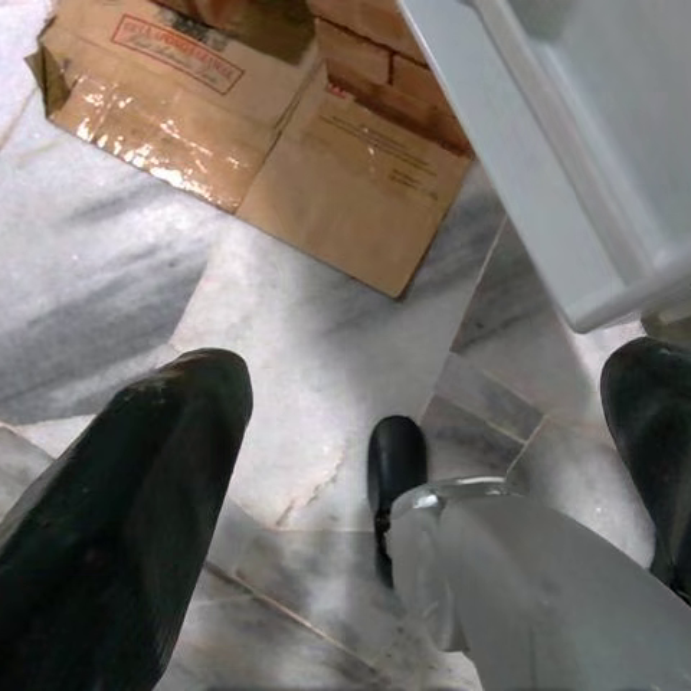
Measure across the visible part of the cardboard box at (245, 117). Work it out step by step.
True size ≈ 19.8 cm
Endpoints: (205, 198), (276, 58)
Size in pixels = √((276 − 205)² + (198 − 58)²) = 157 px
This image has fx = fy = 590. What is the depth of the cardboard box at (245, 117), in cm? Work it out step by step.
Depth = focal length × true size / size in pixels = 590 × 19.8 / 157 = 74.4 cm
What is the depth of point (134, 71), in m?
0.724
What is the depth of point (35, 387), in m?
0.683
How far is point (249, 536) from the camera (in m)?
0.664
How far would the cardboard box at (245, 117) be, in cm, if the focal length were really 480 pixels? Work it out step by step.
Depth = focal length × true size / size in pixels = 480 × 19.8 / 157 = 60.5 cm
